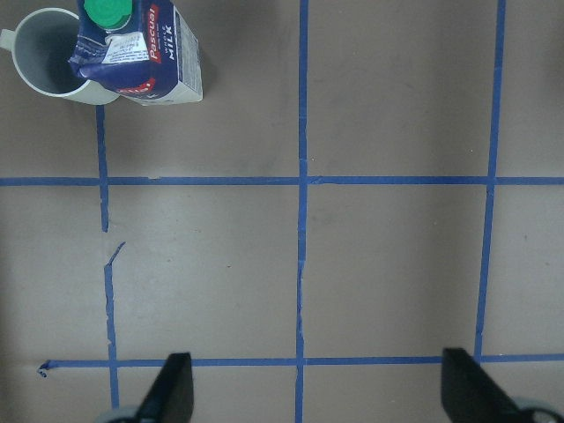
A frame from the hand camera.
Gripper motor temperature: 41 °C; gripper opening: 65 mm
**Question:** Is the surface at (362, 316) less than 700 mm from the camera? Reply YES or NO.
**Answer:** YES

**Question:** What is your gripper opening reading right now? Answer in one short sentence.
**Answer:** My gripper opening reads 65 mm.

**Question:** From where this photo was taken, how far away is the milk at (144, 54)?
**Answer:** approx. 300 mm

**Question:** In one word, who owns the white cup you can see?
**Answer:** Unknown

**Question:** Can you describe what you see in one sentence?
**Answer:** A milk carton and a white cup stand near the top left of a grayish surface marked with a grid of blue lines, with dark gripper fingers at the bottom edge.

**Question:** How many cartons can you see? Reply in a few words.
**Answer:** Just one carton.

